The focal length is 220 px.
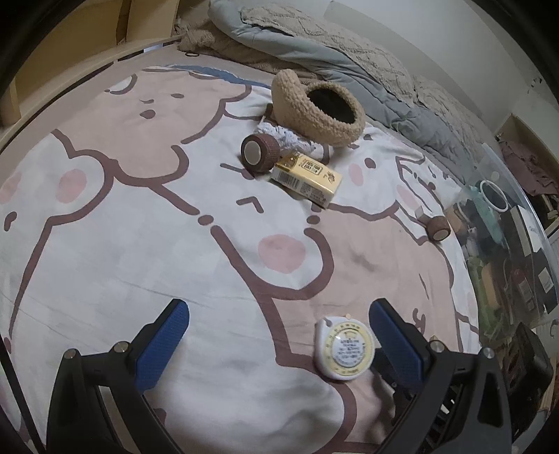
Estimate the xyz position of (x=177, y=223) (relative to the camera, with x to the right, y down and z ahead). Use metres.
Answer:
(-0.086, -0.014, 0.171)

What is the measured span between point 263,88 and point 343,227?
31.2 centimetres

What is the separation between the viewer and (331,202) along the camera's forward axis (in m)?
0.247

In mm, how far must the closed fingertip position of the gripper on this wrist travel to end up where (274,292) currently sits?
37

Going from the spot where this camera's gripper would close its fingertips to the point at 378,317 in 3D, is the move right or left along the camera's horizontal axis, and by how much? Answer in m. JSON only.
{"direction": "right", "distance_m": 0.052}

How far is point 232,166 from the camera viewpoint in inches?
9.36

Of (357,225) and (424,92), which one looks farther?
(424,92)

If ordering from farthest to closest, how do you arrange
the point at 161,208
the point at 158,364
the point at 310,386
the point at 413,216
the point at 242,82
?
the point at 242,82
the point at 413,216
the point at 161,208
the point at 310,386
the point at 158,364

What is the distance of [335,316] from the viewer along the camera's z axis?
17.0 cm

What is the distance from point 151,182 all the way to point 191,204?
0.172ft

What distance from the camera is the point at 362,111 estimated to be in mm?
273

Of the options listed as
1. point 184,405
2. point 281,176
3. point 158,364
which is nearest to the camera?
point 158,364

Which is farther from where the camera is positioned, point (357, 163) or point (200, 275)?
point (357, 163)

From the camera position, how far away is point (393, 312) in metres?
0.089

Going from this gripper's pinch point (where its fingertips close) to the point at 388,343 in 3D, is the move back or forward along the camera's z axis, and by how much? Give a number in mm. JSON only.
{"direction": "back", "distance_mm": 49}

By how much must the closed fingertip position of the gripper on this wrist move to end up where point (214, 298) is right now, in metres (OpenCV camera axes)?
(-0.045, 0.008, 0.018)

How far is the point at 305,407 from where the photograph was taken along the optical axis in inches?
4.59

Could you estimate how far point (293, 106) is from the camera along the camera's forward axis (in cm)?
23.4

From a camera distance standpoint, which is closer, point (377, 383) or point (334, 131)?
point (377, 383)

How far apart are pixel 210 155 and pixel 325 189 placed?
0.462ft

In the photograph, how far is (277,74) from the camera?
9.61 inches

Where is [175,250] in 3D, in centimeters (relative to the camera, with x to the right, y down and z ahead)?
(-8.1, 0.8, 15.7)

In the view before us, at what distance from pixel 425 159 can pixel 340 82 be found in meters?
0.358

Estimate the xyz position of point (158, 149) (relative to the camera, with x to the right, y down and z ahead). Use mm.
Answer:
(-140, -106, 209)

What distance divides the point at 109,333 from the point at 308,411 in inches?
5.85

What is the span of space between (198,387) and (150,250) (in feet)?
0.353

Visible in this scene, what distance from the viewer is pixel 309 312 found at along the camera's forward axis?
0.543ft
